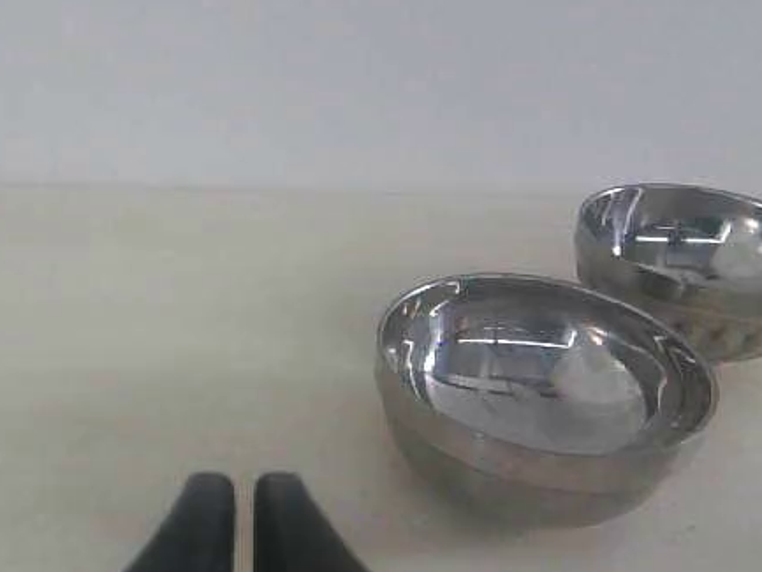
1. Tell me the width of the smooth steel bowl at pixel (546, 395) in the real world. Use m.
~0.133 m.
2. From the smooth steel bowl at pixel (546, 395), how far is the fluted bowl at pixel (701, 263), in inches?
~7.0 in.
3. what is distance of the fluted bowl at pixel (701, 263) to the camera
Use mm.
~500 mm.
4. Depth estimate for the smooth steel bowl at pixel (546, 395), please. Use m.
~0.392 m.
